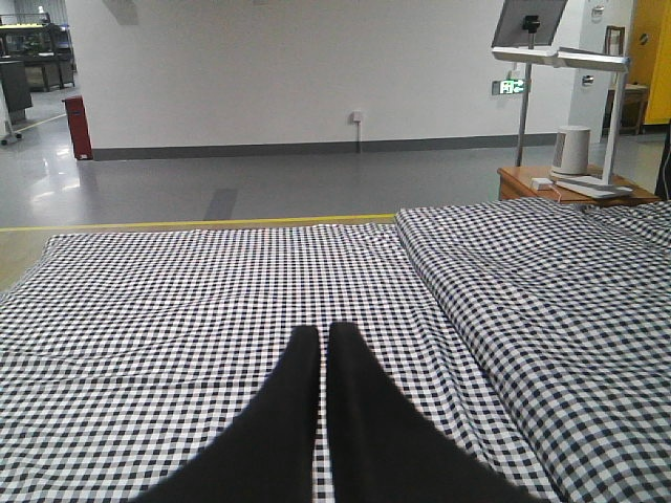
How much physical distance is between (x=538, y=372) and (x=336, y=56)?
415.0cm

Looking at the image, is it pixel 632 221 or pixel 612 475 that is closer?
pixel 612 475

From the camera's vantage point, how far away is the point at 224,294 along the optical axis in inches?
45.83

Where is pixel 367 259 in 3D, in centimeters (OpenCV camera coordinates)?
(11.1, 7.5, 132.0)

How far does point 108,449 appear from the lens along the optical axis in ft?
2.416

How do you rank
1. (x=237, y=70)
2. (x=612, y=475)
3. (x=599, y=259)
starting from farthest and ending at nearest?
(x=237, y=70), (x=599, y=259), (x=612, y=475)

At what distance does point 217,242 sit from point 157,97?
11.652 ft

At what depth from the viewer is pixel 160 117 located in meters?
4.659

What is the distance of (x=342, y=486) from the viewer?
96 millimetres

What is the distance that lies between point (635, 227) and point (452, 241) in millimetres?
507

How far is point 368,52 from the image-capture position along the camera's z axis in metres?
4.521

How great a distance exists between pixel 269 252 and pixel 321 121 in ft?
11.479

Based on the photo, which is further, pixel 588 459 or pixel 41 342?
pixel 41 342

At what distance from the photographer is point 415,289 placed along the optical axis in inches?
45.23

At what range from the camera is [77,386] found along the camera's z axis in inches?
34.40

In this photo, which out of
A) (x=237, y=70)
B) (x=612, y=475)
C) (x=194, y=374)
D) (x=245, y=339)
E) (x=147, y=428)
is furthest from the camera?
(x=237, y=70)

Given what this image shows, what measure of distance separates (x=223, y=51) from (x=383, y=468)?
4756 mm

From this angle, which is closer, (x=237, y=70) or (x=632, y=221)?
(x=632, y=221)

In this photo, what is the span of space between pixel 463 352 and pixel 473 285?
0.157m

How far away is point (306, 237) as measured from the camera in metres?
1.473

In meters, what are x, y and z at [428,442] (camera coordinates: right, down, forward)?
(0.014, 0.029, 0.072)

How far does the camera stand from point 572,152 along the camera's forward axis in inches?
76.11

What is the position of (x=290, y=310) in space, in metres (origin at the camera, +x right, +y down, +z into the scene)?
(-0.069, 0.169, 1.084)
